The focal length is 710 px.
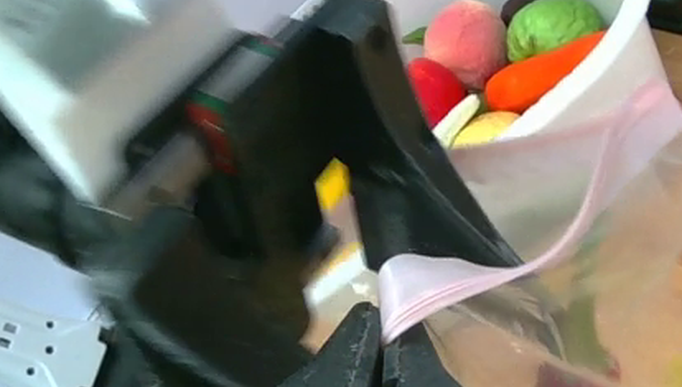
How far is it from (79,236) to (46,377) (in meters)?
0.357

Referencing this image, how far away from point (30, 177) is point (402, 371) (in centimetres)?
13.8

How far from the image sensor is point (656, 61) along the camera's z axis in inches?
16.73

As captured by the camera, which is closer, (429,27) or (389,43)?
(389,43)

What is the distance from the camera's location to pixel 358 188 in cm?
21.4

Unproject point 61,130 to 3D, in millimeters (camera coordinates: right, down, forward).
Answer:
(-56, -12, 150)

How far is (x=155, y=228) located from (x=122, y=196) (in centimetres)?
1.9

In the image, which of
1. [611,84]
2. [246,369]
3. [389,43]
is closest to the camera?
[246,369]

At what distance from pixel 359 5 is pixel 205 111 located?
0.171 feet

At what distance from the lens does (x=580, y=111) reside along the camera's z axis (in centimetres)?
37.6

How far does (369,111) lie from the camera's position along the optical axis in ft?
0.629

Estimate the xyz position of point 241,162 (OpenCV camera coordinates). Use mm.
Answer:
(-23, -7, 174)

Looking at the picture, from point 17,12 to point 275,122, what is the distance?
63mm

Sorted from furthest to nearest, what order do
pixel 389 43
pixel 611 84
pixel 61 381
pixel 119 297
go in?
pixel 61 381
pixel 611 84
pixel 389 43
pixel 119 297

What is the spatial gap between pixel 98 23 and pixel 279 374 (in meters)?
0.084

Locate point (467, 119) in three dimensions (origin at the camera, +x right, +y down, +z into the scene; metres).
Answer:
(0.097, -0.056, 0.531)

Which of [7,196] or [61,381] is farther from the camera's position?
[61,381]

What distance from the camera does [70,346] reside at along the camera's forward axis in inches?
20.48

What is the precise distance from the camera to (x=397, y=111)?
19.6 cm

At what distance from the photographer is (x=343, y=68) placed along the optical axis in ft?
0.616

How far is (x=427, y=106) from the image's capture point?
1.789ft

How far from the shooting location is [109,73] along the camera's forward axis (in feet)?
0.503

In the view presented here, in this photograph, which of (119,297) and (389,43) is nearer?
(119,297)
